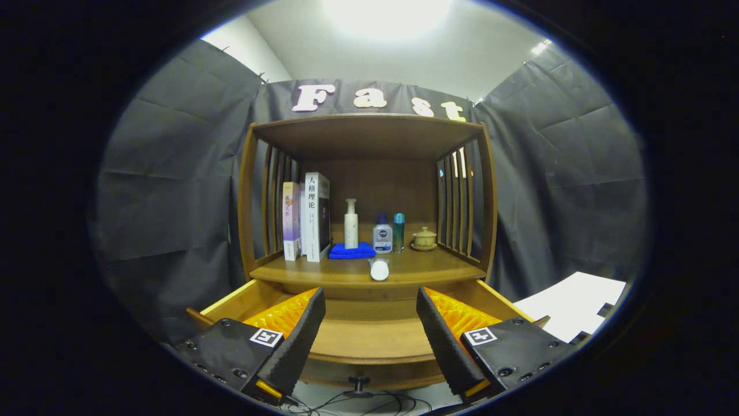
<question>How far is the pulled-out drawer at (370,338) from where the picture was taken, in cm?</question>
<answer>29.2 centimeters</answer>
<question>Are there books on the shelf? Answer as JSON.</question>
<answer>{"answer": "yes"}</answer>
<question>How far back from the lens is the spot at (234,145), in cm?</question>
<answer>82.7 centimeters</answer>
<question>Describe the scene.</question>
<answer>A wooden cabinet with an open drawer stands in front of dark curtains, with large letters above it. Its shelf holds books, bottles, a blue cloth and a small lidded pot. Two black and orange gripper fingers reach in from the bottom.</answer>
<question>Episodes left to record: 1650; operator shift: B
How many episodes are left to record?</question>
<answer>There are 1650 episodes left to record.</answer>
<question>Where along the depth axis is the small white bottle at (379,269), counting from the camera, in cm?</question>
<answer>36.2 centimeters</answer>
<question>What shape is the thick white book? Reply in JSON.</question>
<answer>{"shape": "rectangular"}</answer>
